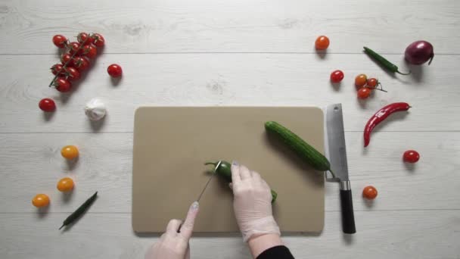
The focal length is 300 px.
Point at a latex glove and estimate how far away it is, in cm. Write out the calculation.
Pixel: (252, 203)
Opposite edges: (237, 162), (262, 234)
Size in the image = √((262 − 237)² + (234 − 162)²) = 76 px
True size ≈ 16.6 cm
Distance = focal length × true size / size in the image = 300 × 16.6 / 76 = 65.5 cm
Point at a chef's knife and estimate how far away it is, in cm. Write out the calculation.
Pixel: (340, 163)
Opposite edges: (332, 105), (350, 232)
Size in the image = √((350 − 332)² + (232 − 105)²) = 128 px
True size ≈ 30.5 cm
Distance = focal length × true size / size in the image = 300 × 30.5 / 128 = 71.5 cm
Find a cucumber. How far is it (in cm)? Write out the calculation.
Pixel: (299, 147)
Opposite edges: (266, 122), (334, 175)
Size in the image = √((334 − 266)² + (175 − 122)²) = 86 px
True size ≈ 19.6 cm
Distance = focal length × true size / size in the image = 300 × 19.6 / 86 = 68.4 cm
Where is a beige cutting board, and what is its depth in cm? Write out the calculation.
Pixel: (229, 141)
Opposite edges: (134, 164), (323, 173)
Size in the image = √((323 − 134)² + (173 − 164)²) = 189 px
True size ≈ 45.3 cm
Distance = focal length × true size / size in the image = 300 × 45.3 / 189 = 71.9 cm
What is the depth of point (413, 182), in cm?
72.6
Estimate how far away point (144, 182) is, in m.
0.71
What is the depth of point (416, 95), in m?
0.74
